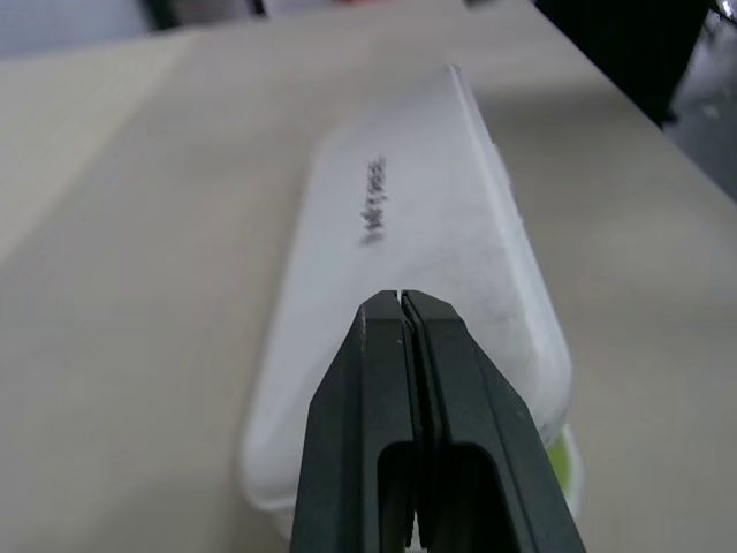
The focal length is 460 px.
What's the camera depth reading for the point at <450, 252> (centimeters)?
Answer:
12.4 centimetres
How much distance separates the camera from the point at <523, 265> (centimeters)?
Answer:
10.7 centimetres
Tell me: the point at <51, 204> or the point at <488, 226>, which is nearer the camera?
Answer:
the point at <488, 226>
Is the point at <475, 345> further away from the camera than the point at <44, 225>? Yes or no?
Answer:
no
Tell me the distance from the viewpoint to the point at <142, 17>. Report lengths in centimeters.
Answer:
91.8 centimetres
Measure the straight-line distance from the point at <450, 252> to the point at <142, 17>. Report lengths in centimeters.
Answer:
106.7 centimetres
